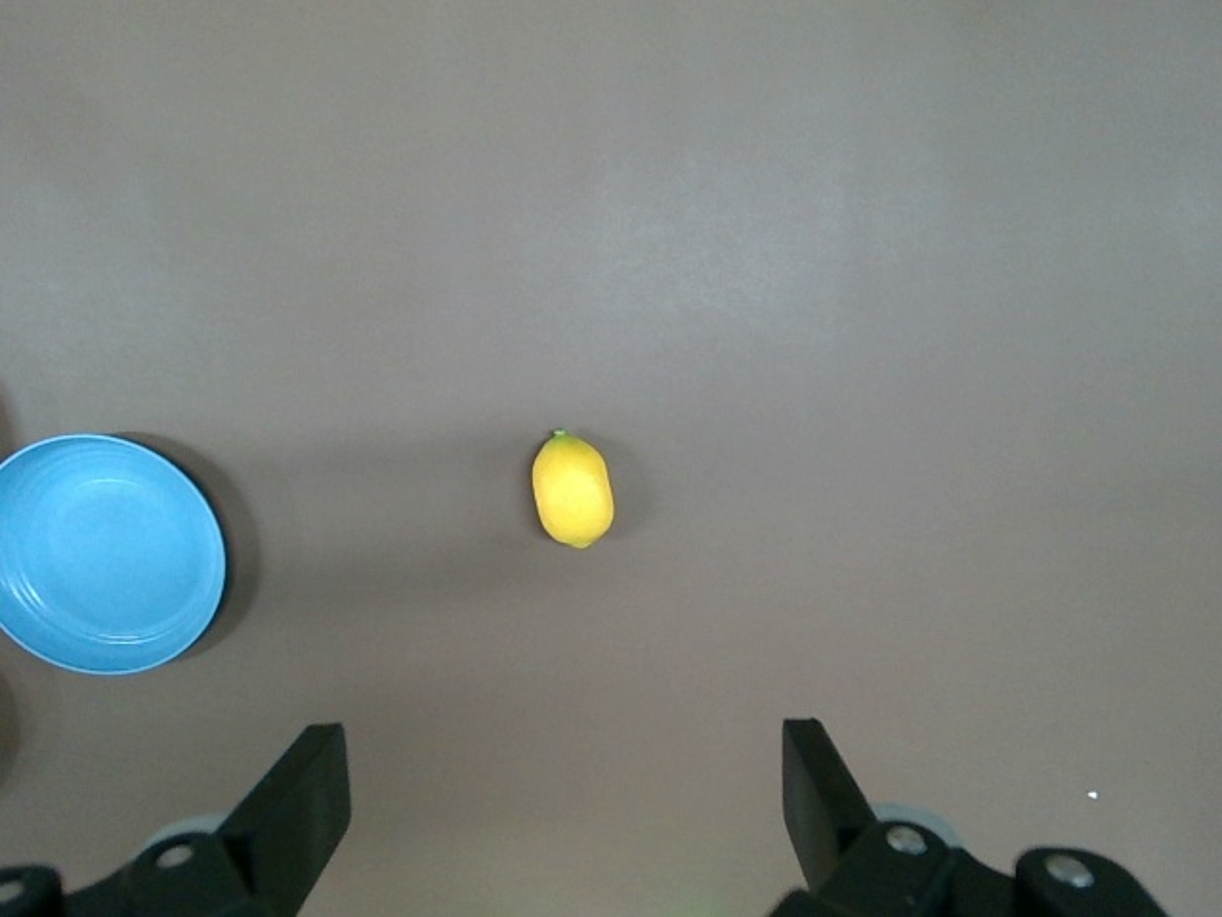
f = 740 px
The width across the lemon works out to 2.2 inches.
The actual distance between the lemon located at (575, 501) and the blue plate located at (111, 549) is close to 15.5 inches.
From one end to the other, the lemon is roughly 3.5 inches.
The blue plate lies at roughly 23.9 inches from the camera.
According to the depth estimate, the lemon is 21.7 inches from the camera.
